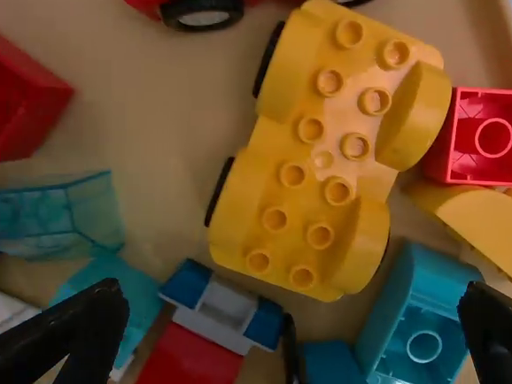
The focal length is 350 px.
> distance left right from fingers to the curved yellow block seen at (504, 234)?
Just about 6.8 cm right.
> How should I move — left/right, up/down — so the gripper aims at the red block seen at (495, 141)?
Roughly 7.1 cm right and 3.1 cm up.
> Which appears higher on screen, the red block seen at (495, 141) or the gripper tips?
In the image, the red block seen at (495, 141) appears higher than the gripper tips.
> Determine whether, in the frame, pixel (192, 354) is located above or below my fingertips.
Pixel (192, 354) appears below the fingertips in the frame.
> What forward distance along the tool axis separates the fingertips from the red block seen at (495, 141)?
I'd say 4.2 cm.
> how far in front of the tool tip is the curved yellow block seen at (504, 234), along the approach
I'd say 2.1 cm.
